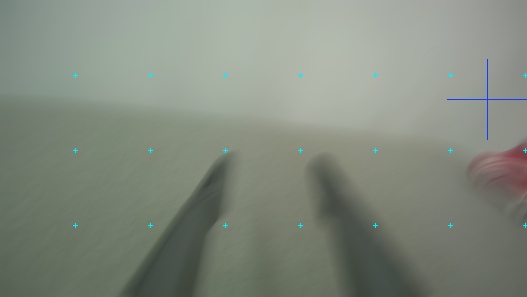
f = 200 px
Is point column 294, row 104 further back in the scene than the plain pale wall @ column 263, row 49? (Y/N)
Y
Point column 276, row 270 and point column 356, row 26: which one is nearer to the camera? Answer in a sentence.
Weighing point column 276, row 270 against point column 356, row 26 for camera distance, the nearer is point column 276, row 270.
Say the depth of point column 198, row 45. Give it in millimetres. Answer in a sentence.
Along the camera's viewing axis, point column 198, row 45 is 417mm out.
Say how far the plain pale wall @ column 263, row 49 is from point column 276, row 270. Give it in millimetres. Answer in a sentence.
Point column 276, row 270 lies at a distance from the plain pale wall @ column 263, row 49 of about 450mm.
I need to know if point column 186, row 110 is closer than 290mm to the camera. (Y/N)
N
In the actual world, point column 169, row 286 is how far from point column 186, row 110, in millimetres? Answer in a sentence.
Point column 169, row 286 and point column 186, row 110 are 487mm apart.
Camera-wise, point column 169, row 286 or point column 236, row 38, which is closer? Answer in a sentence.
In the depth comparison of point column 169, row 286 and point column 236, row 38, the closer one is point column 169, row 286.
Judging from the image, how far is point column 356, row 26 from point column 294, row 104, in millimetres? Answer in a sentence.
A straight line from point column 356, row 26 to point column 294, row 104 would be 231mm long.
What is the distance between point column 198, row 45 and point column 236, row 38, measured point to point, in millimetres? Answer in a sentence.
The distance separating point column 198, row 45 and point column 236, row 38 is roughly 80mm.
